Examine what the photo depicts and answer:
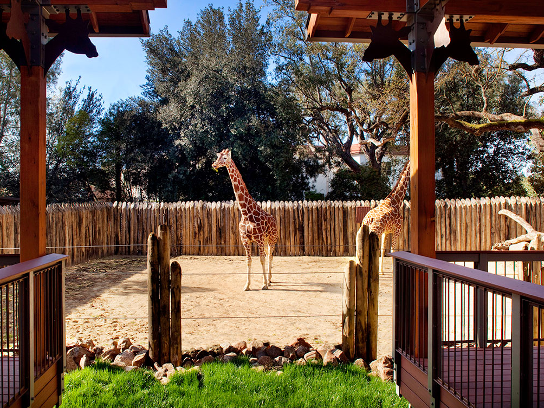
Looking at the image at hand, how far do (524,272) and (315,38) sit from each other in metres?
2.83

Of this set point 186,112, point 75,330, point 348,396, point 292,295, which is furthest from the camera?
point 186,112

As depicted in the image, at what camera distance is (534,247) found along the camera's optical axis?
6.57m

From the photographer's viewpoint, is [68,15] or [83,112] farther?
[83,112]

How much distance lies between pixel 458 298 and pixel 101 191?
44.2 feet

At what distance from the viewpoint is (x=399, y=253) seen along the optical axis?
9.80ft

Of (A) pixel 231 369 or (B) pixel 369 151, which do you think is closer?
(A) pixel 231 369

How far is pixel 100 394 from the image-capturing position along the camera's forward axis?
116 inches

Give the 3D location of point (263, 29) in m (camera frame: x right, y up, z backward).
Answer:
(-0.35, 6.54, -15.39)

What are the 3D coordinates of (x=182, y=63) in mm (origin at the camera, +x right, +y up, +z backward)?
(-3419, 5390, -15538)

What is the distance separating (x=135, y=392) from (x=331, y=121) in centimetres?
1579

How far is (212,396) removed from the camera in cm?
297

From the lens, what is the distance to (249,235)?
6.82 m

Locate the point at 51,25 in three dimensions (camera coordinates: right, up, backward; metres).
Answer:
(-1.73, 1.40, -3.12)

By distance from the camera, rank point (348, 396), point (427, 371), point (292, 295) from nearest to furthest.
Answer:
point (427, 371)
point (348, 396)
point (292, 295)

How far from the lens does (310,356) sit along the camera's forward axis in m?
3.66

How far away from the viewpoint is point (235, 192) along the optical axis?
7094mm

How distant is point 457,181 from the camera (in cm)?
1669

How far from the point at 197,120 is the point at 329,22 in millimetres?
10884

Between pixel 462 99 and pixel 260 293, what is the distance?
43.6 feet

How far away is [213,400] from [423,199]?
84.0 inches

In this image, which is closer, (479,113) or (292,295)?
(292,295)

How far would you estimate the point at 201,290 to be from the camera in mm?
6737
